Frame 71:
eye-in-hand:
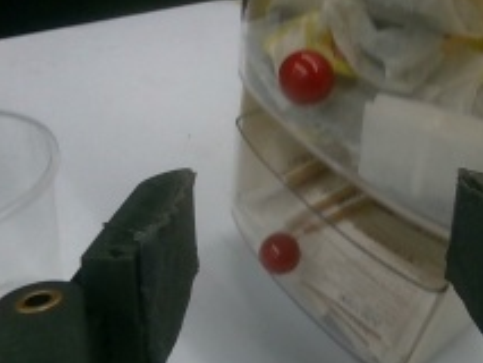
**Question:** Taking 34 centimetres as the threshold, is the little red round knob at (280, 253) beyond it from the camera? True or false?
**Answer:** False.

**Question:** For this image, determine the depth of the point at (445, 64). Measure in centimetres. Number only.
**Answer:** 14.1

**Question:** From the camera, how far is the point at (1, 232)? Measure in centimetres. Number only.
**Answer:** 16.8

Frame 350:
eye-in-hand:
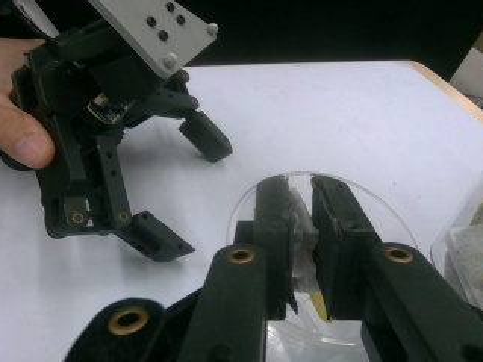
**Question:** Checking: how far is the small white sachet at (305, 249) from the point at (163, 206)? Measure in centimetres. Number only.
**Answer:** 16.3

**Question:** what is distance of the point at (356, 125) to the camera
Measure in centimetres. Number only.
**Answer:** 33.2

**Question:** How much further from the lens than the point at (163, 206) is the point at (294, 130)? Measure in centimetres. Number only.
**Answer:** 7.7

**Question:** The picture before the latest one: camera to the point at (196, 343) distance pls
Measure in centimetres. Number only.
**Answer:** 23.3

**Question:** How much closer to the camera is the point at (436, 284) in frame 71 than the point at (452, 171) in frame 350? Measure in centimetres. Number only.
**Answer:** 13.0

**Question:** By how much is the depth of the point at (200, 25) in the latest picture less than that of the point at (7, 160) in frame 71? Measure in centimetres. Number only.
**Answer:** 3.8

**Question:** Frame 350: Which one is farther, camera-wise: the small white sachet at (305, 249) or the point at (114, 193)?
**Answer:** point at (114, 193)

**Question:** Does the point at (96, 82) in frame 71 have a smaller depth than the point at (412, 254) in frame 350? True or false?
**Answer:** False.

